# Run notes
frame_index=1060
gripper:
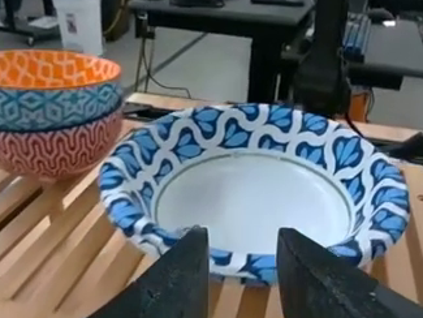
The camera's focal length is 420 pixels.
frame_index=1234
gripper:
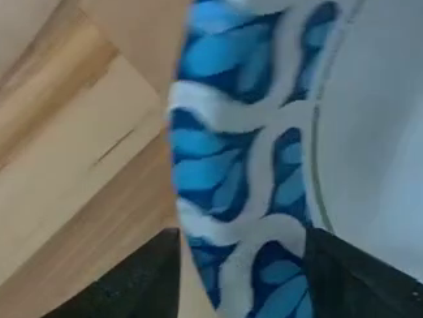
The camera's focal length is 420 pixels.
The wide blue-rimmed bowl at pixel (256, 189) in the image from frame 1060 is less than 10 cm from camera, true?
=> No
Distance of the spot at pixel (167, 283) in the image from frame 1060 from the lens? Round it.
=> 7 cm
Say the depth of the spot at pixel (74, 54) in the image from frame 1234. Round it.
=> 12 cm
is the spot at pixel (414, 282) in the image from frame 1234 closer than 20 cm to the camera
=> Yes
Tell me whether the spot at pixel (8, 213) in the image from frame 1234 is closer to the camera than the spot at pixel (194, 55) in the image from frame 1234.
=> No
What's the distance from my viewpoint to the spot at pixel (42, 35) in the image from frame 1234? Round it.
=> 12 cm
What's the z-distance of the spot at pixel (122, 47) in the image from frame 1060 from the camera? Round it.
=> 404 cm
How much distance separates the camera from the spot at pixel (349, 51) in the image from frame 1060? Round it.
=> 110 cm
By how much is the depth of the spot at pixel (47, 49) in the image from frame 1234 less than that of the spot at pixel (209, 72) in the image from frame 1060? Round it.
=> 340 cm
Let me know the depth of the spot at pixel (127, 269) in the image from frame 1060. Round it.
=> 25 cm
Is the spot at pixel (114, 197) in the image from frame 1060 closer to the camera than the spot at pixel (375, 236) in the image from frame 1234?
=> No
